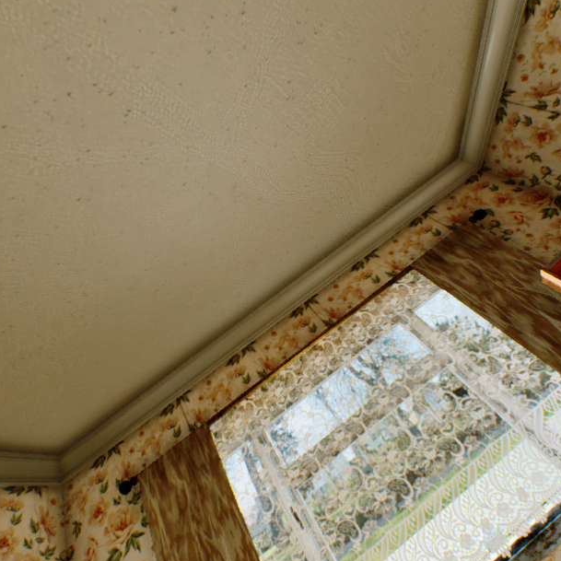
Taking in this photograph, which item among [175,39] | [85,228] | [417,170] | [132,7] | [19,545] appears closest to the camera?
[132,7]

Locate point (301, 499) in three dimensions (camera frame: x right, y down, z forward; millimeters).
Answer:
(165, 1703, 2258)

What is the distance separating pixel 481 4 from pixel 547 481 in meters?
29.8

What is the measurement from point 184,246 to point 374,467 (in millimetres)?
72696

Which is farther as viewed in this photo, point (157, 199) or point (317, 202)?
point (317, 202)

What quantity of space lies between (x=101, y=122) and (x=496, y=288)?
3.01 metres

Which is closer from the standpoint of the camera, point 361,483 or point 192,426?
point 192,426

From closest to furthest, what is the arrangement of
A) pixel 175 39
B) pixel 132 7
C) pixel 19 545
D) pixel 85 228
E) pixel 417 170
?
pixel 132 7, pixel 175 39, pixel 85 228, pixel 19 545, pixel 417 170

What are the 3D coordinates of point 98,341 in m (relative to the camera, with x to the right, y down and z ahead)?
(-1.44, 0.48, 2.31)

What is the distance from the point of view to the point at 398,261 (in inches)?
119

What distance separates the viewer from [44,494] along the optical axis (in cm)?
263

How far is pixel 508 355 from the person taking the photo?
54909 mm

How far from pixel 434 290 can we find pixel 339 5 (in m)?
2.31

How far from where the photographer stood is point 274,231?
8.50ft

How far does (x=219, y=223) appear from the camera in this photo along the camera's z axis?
2.24m

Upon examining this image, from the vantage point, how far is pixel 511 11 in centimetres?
227

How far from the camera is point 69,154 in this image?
151 centimetres

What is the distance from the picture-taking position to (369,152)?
2.62 metres

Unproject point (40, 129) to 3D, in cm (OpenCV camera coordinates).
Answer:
(-114, -71, 140)

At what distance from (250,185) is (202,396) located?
6.72ft

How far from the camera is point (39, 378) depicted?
2.23 m

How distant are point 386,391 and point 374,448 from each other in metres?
71.1

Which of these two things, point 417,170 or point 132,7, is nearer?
point 132,7
